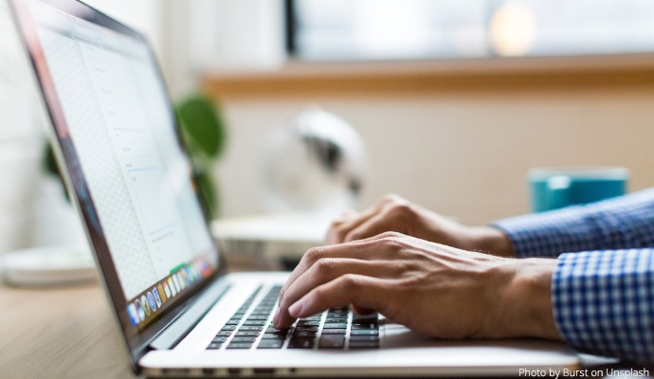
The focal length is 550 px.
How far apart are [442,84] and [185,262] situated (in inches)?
42.7

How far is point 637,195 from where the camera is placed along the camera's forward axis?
771mm

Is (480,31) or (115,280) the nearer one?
(115,280)

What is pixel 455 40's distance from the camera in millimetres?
1682

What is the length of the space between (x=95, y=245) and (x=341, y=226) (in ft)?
1.05

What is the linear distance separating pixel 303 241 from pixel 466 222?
727 mm

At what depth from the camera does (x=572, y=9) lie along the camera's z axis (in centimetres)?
165

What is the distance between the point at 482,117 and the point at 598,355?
1134 mm

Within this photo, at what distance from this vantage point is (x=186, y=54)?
158 cm

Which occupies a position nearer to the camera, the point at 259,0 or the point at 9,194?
the point at 9,194

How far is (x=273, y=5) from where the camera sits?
64.9 inches

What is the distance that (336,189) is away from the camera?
113 cm

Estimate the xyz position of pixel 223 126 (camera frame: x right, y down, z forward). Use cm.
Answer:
(-23, -14, 124)

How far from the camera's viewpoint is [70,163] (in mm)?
383

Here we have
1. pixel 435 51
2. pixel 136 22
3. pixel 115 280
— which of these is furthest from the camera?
pixel 435 51

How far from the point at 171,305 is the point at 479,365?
272 mm

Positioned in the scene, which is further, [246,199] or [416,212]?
[246,199]

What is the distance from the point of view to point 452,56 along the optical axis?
1.58 metres

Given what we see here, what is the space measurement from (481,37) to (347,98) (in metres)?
0.49

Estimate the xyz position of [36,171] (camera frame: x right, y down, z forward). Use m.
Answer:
(-0.50, -0.03, 0.95)

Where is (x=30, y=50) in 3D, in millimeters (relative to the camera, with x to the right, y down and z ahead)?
(-209, -98, 387)

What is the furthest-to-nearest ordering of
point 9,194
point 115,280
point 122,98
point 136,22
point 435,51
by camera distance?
1. point 435,51
2. point 136,22
3. point 9,194
4. point 122,98
5. point 115,280

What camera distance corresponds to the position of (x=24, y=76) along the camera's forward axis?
932 mm
